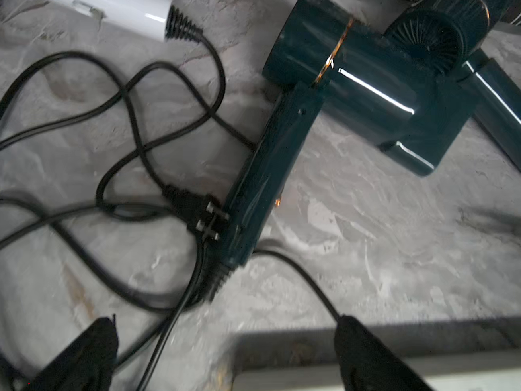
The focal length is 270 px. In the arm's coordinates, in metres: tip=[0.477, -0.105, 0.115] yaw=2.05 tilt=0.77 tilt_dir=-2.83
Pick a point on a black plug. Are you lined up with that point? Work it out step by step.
Black plug: at (198, 209)
Spot straight below the gripper: (207, 303)
Gap right in the picture ≈ -0.009 m
Gap up in the picture ≈ 0.055 m
Picture right, in the arm's axes = (cos(yaw), sin(yaw)) = (cos(2.05), sin(2.05)) = (-0.461, 0.887)
Picture up, in the arm's axes = (-sin(yaw), cos(yaw)) = (-0.887, -0.461)
Move = gap right · picture right + gap up · picture up = -0.009 · (-0.461, 0.887) + 0.055 · (-0.887, -0.461) = (-0.045, -0.033) m
Goal = tip + move = (0.477, -0.105) + (-0.045, -0.033) = (0.432, -0.138) m
Distance to move = √((-0.045)² + (-0.033)²) = 0.056 m
Lined up (within 0.02 m)? 0.056 ≥ 0.02, so no
